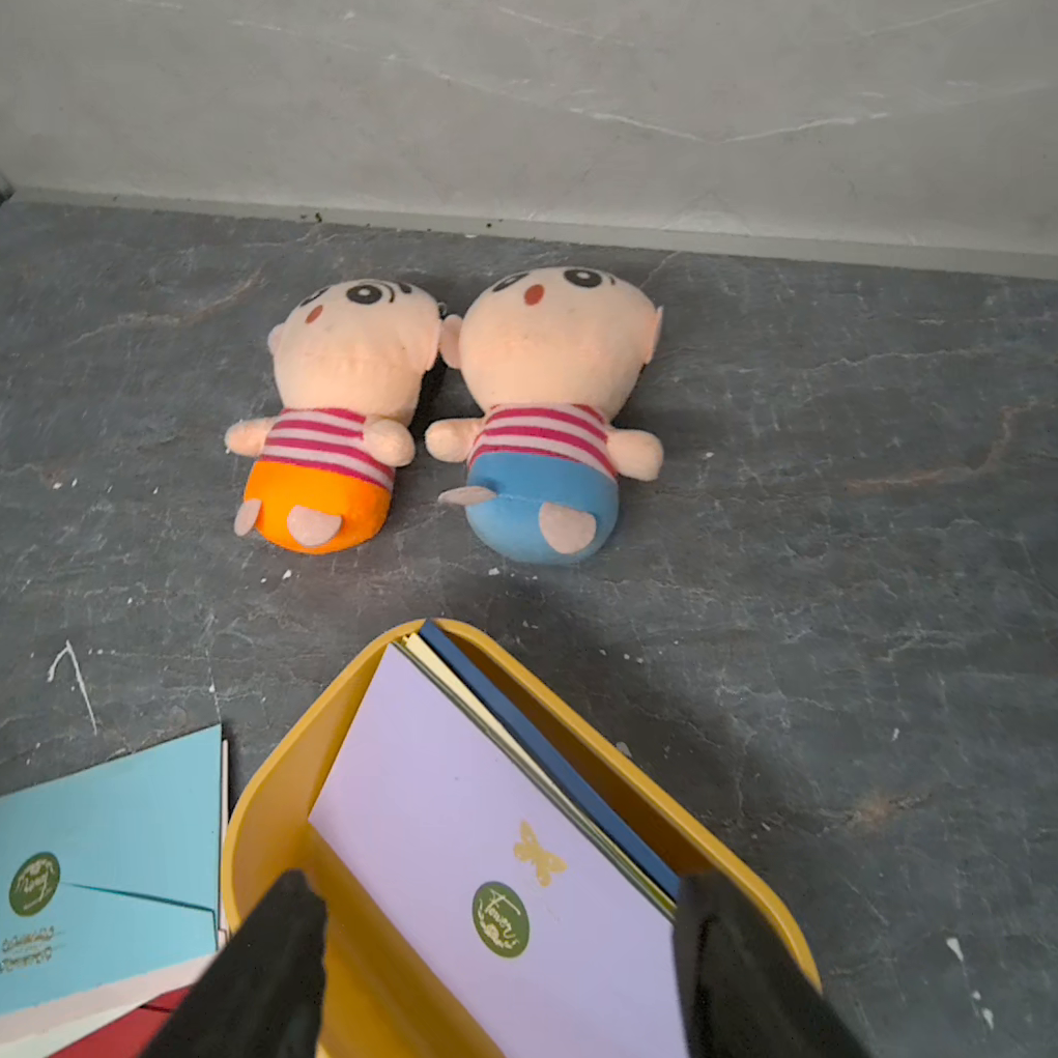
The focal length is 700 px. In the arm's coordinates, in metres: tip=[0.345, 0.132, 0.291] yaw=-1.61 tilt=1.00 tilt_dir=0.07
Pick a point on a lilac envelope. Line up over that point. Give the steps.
Lilac envelope: at (549, 953)
Going straight down, the gripper lands at: (599, 931)
Gap right in the picture ≈ -0.022 m
Gap up in the picture ≈ -0.008 m
Picture right, in the arm's axes = (cos(yaw), sin(yaw)) = (cos(-1.61), sin(-1.61)) = (-0.039, -0.999)
Picture up, in the arm's axes = (-sin(yaw), cos(yaw)) = (0.999, -0.039)
Move = gap right × picture right + gap up × picture up = -0.022 × (-0.039, -0.999) + (-0.008) × (0.999, -0.039) = (-0.007, 0.022) m
Target = tip + move = (0.345, 0.132) + (-0.007, 0.022) = (0.338, 0.154) m
Distance to move = √((-0.007)² + 0.022²) = 0.023 m
Already lined up (within 0.02 m)? 0.023 ≥ 0.02, so no
